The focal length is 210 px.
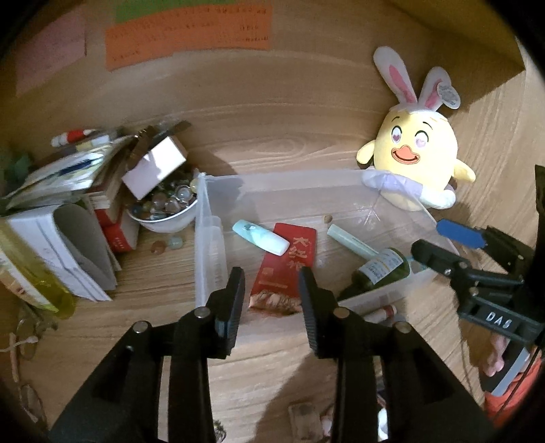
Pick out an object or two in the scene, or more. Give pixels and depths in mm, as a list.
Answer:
- red envelope [290,262]: 218 mm

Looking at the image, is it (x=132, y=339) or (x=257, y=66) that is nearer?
(x=132, y=339)

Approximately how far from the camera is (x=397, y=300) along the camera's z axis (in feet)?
0.66

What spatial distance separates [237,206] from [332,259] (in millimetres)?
131

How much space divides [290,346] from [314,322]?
0.391 feet

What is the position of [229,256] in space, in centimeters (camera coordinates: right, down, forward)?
(-5.0, 4.2, 23.5)

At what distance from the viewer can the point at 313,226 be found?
0.28m

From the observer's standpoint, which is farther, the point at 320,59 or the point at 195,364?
the point at 320,59

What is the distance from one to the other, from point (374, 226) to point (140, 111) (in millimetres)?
364

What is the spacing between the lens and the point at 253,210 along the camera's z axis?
0.26 meters

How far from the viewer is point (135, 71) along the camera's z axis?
0.16 metres

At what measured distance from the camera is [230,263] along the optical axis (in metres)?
0.23

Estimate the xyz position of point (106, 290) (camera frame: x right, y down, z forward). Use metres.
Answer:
(-0.199, 0.084, 0.182)

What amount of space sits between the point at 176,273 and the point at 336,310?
0.638 ft

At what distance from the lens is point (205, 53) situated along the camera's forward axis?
0.598 feet

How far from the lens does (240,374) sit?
0.481 feet

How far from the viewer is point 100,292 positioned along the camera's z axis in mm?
159

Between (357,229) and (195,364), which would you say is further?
(357,229)
